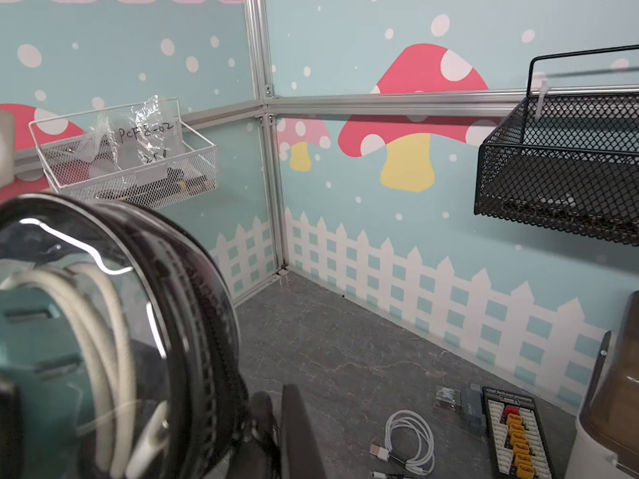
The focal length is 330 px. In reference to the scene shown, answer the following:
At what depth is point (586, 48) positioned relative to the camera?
442mm

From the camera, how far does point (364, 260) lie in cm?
79.3

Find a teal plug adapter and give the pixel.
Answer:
(13, 322)

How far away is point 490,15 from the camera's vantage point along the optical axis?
485 mm

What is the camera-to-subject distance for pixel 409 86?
0.58m

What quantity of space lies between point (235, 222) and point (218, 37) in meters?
0.40

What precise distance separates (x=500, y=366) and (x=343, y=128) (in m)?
0.52

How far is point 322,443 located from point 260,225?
0.54m

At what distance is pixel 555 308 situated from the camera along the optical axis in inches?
22.36

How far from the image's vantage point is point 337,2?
61.1cm

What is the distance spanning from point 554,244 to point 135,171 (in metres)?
0.63

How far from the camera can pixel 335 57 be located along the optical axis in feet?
2.15

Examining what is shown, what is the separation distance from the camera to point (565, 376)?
0.59 m

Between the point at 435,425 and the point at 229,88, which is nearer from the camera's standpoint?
the point at 435,425

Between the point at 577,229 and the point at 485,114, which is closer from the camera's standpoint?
the point at 577,229

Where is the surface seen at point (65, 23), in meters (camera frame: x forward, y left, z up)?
(0.463, 0.411, 0.326)

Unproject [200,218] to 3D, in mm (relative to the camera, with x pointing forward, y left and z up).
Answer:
(750, 288, 48)

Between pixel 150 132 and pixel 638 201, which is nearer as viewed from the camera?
pixel 638 201
